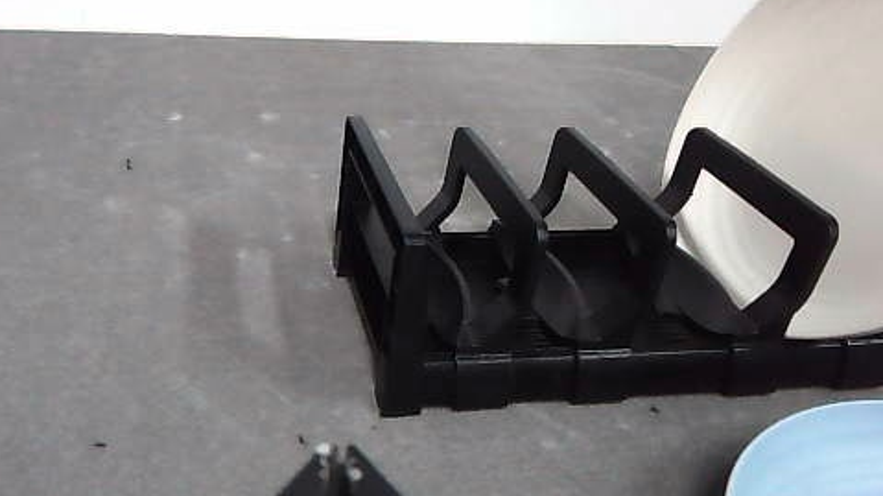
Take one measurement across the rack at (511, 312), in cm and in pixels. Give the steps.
Actual span ≈ 20.8 cm
Edges: (334, 265), (824, 265)
Span in the image = 824 - 334 = 490 px
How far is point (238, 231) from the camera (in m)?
0.440
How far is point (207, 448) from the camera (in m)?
0.301
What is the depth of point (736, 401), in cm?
35.4
